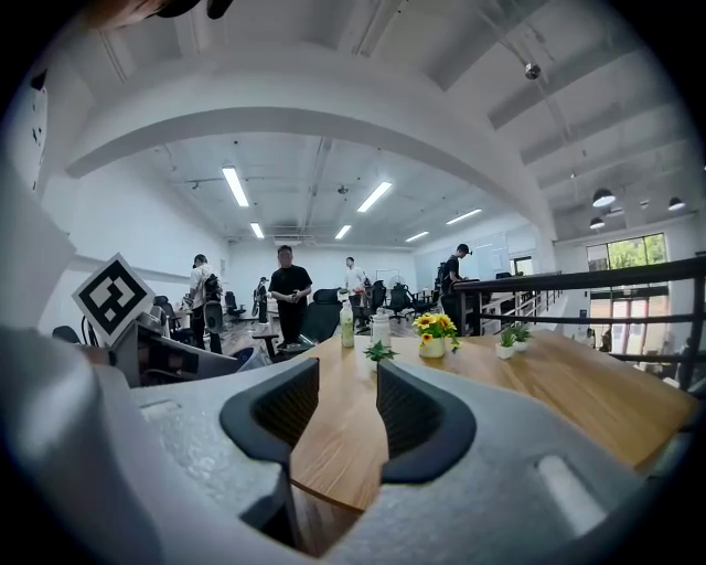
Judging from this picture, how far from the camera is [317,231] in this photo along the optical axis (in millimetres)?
5742

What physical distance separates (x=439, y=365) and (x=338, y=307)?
39.99 inches

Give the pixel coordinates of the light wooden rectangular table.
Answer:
(342,441)

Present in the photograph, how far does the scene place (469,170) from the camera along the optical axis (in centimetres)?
133.8

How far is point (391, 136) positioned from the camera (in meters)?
1.02

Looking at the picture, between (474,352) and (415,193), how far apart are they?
14.654 feet

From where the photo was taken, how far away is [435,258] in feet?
18.24

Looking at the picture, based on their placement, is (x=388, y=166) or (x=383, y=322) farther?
(x=388, y=166)

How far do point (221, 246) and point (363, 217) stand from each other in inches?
192.67

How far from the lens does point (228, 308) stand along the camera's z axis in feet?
16.00

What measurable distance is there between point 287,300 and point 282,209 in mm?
3551

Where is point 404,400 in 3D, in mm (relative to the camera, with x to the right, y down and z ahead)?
(25, 59, 70)

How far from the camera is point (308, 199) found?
157.33 inches

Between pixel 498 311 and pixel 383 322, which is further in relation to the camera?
pixel 498 311

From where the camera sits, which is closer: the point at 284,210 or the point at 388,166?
the point at 388,166

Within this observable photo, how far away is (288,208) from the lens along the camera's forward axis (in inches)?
169.25

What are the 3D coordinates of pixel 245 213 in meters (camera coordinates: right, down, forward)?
(-3.081, -1.930, 4.160)

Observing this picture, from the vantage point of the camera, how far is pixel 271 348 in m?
1.35
